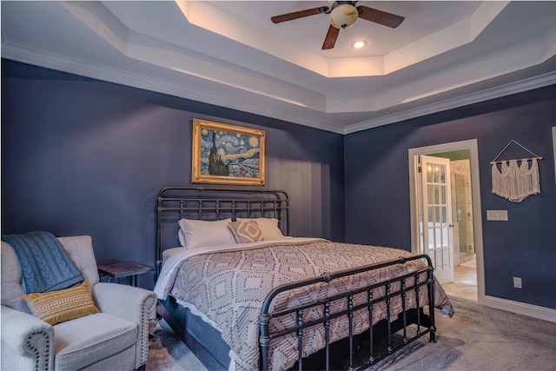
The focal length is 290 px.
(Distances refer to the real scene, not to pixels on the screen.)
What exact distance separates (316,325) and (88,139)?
107 inches

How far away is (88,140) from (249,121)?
6.51 feet

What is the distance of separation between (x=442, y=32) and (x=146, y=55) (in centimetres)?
303

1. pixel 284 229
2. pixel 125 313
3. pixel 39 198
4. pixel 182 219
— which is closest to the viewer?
pixel 125 313

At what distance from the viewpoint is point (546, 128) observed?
3.18 m

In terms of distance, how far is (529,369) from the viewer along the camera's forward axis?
2.13 metres

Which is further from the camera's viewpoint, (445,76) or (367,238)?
(367,238)

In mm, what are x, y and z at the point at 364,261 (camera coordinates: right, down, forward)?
(676, 591, 2301)

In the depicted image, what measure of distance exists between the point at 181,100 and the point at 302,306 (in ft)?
9.40

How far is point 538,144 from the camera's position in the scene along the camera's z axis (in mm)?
3229

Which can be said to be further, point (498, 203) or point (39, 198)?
point (498, 203)

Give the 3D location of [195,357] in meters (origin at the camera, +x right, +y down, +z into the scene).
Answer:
(-0.64, 1.32, 2.26)

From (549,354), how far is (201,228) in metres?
3.25

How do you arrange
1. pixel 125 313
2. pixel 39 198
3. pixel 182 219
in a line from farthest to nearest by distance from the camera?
pixel 182 219 > pixel 39 198 > pixel 125 313

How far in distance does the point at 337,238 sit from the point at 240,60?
10.8 feet

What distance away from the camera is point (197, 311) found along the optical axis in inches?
84.0

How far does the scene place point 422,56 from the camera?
3254mm

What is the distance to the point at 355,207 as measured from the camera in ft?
16.8

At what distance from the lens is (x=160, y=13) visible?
2.40 metres

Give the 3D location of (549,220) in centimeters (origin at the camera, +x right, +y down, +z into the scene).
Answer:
(290, 37, 314)

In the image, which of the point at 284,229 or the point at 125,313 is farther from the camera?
the point at 284,229

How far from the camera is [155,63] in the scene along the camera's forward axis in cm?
296

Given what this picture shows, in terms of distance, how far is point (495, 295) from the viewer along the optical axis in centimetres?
348
